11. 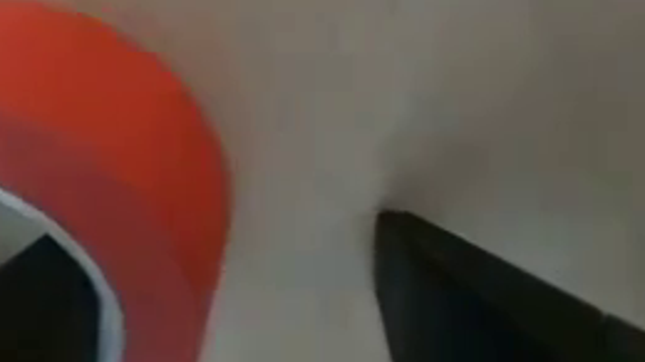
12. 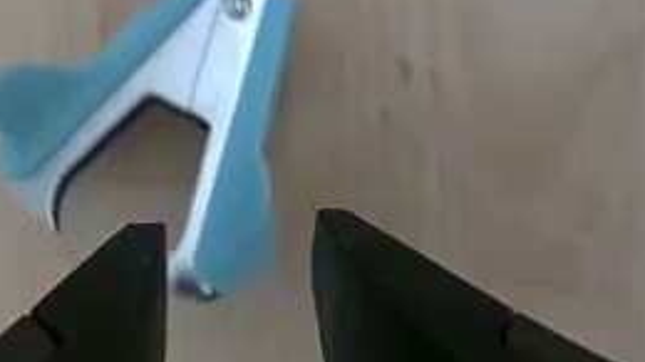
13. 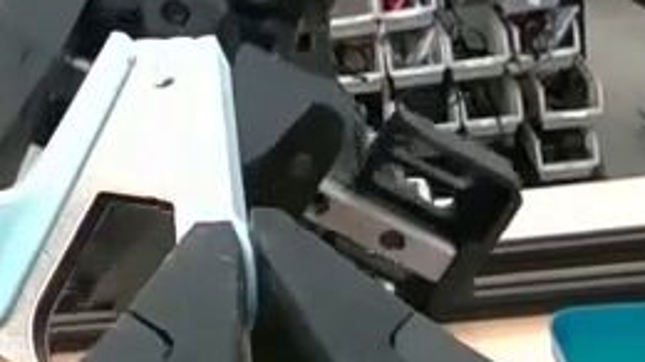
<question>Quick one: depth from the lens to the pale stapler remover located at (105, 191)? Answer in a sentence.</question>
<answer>That's 12.1cm.</answer>
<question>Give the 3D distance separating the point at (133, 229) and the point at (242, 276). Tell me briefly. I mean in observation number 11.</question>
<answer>roughly 2.8cm</answer>
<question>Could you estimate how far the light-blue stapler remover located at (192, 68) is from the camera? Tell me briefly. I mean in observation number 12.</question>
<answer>Estimated at 12.9cm.</answer>
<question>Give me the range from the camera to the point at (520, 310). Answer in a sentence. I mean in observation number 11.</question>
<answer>It's 8.0cm away.</answer>
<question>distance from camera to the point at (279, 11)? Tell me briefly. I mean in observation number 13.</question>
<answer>20.8cm, roughly.</answer>
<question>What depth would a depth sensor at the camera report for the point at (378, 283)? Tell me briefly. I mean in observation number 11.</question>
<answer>Approximately 10.3cm.</answer>
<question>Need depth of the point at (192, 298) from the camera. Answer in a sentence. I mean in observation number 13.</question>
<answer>I'd estimate 7.6cm.</answer>
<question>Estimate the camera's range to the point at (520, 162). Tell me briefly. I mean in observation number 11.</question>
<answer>Around 9.1cm.</answer>
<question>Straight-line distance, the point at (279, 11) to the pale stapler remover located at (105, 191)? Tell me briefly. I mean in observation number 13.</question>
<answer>Around 10.1cm, point to point.</answer>
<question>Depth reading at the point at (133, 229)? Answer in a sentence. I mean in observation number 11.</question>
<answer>The point at (133, 229) sits about 7.8cm away.</answer>
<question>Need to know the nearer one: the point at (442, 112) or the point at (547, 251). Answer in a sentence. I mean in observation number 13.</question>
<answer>The point at (547, 251) sits closer.</answer>
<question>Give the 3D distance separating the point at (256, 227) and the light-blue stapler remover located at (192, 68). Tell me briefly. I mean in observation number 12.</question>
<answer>Best guess: 2.8cm.</answer>
